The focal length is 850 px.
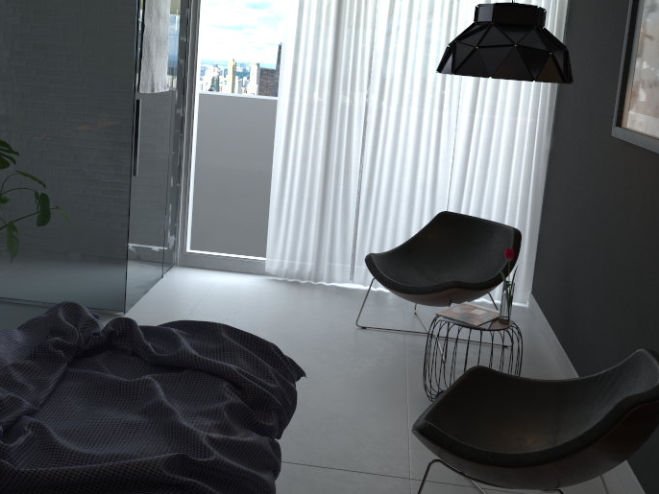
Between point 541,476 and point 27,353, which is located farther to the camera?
point 27,353

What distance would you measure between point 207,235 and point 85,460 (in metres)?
3.97

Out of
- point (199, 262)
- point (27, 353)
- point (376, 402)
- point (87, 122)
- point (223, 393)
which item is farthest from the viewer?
point (199, 262)

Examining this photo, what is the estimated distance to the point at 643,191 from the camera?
3.61 meters

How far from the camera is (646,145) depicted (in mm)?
3505

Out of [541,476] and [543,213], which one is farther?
[543,213]

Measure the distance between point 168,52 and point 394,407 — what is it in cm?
266

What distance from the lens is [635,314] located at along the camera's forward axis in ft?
11.8

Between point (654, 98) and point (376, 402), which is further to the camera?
point (376, 402)

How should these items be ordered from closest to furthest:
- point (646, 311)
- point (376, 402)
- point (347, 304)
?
point (646, 311), point (376, 402), point (347, 304)

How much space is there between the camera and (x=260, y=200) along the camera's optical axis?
605 centimetres

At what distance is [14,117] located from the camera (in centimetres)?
477

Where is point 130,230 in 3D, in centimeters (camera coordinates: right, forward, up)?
(-116, 489, 9)

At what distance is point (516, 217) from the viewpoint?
583 centimetres

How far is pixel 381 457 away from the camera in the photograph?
11.7 feet

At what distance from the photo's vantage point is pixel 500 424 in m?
3.24

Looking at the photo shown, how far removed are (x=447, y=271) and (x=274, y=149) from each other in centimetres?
150

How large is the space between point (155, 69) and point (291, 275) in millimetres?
1797

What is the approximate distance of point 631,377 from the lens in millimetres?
3072

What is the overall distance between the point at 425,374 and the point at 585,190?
4.44 feet

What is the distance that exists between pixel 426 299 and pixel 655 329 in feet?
5.18

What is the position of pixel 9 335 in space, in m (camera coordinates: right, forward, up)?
(-1.12, 2.92, -0.31)

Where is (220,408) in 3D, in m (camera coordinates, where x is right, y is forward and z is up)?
(-0.32, 2.52, -0.48)
